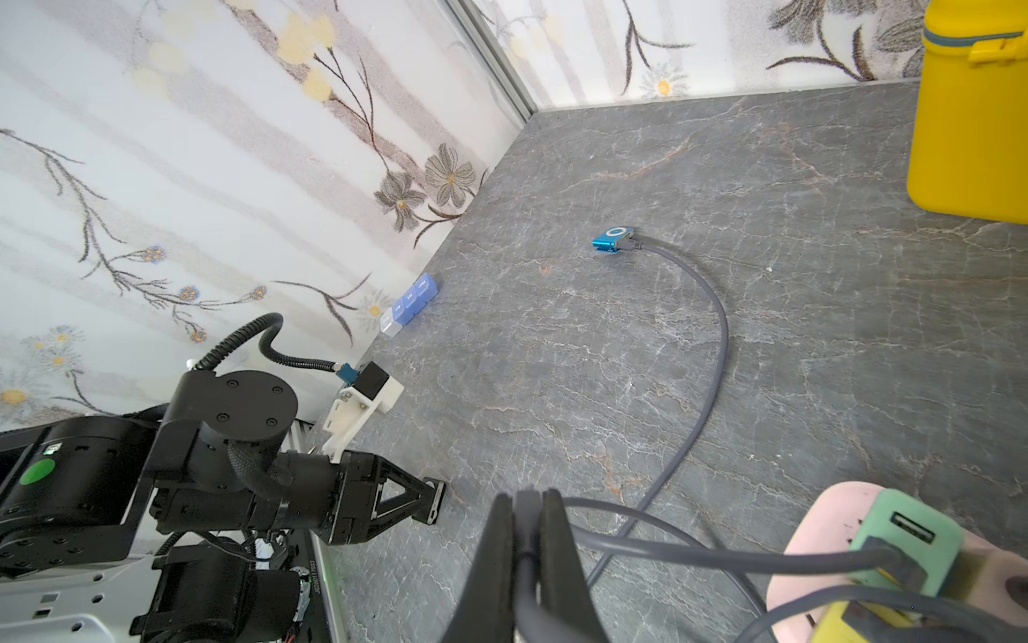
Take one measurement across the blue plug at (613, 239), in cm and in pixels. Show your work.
True span ≈ 4.2 cm
Opposite edges: (598, 250), (630, 228)
Apparent span = sqrt((630 - 598)^2 + (250 - 228)^2) = 39 px
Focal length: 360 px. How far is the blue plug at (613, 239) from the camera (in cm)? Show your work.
Distance from the camera = focal length * true span / apparent span = 360 * 4.2 / 39 = 38.8 cm
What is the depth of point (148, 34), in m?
0.443
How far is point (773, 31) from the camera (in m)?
0.387
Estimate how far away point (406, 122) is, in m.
0.650
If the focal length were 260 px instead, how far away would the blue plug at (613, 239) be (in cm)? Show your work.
Distance from the camera = focal length * true span / apparent span = 260 * 4.2 / 39 = 28.0 cm
